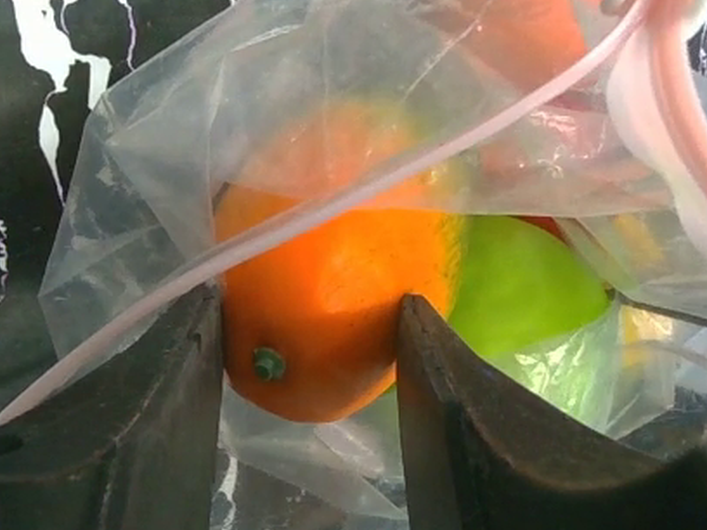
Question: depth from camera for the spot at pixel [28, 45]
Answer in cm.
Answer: 15.4 cm.

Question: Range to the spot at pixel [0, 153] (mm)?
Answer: 156 mm.

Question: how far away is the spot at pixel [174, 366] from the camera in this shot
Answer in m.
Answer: 0.102 m.

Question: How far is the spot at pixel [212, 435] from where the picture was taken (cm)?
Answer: 12.0 cm.

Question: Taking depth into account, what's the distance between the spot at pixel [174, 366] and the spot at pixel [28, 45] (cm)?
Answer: 9.1 cm.

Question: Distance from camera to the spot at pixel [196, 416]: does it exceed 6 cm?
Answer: Yes.

